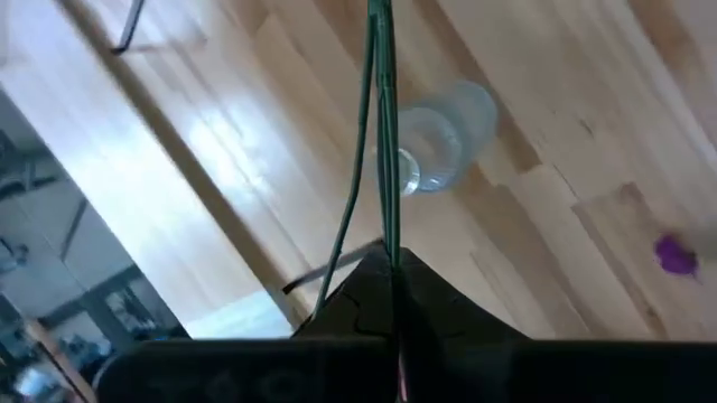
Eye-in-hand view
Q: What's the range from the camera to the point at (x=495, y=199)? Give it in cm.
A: 30.9
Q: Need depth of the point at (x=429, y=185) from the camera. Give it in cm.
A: 22.7
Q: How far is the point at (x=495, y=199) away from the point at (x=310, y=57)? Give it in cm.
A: 21.5
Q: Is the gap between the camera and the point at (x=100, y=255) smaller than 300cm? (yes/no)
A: Yes.
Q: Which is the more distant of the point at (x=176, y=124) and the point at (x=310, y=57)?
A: point at (x=176, y=124)
